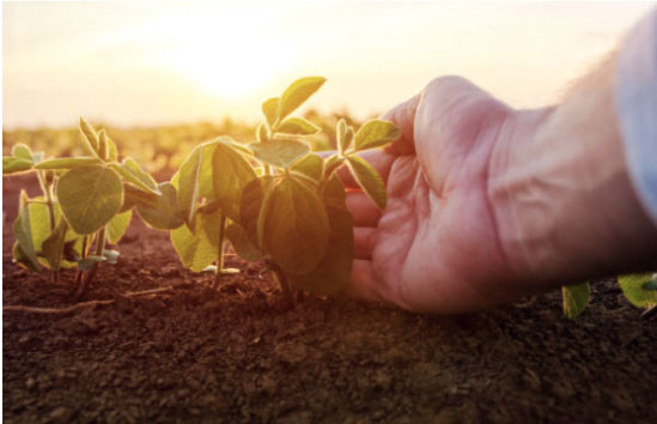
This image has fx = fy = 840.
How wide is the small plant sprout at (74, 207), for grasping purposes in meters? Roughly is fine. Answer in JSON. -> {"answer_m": 0.07}
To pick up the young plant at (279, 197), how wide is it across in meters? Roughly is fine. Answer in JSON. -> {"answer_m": 0.12}
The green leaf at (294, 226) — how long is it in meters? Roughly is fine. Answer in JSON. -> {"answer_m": 0.05}
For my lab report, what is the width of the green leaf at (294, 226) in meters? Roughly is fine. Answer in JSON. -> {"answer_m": 0.03}
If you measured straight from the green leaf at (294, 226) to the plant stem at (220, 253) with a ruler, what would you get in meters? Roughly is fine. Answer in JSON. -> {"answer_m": 0.06}
